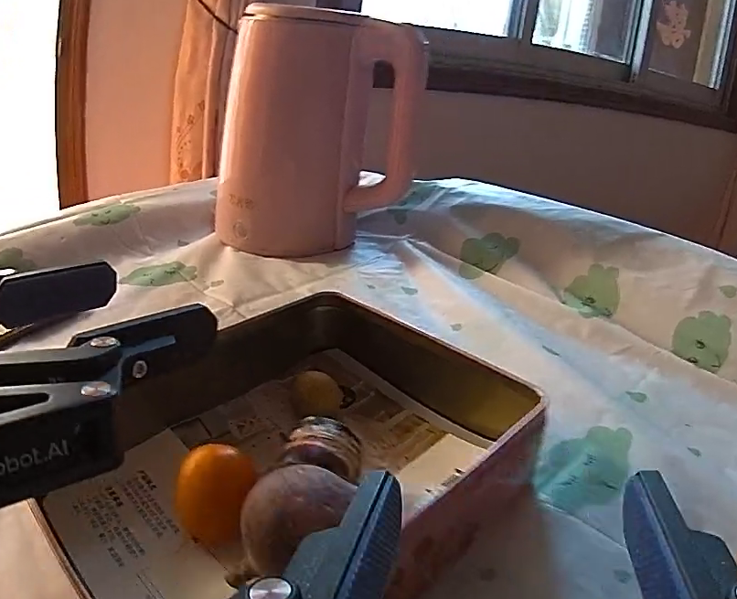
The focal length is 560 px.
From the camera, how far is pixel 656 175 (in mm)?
1758

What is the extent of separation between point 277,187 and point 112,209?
0.577 feet

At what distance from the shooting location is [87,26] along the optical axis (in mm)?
914

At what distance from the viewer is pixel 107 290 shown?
21.4 cm

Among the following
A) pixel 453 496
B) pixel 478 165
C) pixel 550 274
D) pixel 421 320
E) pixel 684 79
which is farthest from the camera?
pixel 684 79

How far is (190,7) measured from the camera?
37.08 inches

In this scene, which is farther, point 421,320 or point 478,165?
point 478,165

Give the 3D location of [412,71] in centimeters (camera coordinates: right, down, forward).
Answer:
(2.8, -18.3, 42.7)

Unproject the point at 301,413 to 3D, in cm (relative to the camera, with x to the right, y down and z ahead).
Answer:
(-3.5, 5.7, 28.0)

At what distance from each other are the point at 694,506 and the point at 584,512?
0.187 ft

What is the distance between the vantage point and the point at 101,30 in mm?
928

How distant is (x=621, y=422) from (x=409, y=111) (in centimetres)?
29.5

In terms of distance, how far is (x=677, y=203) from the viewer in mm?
1862

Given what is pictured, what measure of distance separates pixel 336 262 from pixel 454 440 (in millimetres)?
244

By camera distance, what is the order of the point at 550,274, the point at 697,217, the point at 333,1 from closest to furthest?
the point at 550,274
the point at 333,1
the point at 697,217

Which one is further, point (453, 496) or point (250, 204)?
point (250, 204)

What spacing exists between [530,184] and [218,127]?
91.6cm

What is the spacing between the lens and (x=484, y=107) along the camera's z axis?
1.374m

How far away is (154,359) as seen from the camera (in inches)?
6.11

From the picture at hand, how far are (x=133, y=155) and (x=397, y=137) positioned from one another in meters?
0.810

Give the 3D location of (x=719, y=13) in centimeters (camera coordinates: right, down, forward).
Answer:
(132.0, -120.8, 172.6)

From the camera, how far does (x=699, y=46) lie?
1.784 metres

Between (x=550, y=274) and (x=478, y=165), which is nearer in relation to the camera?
(x=550, y=274)
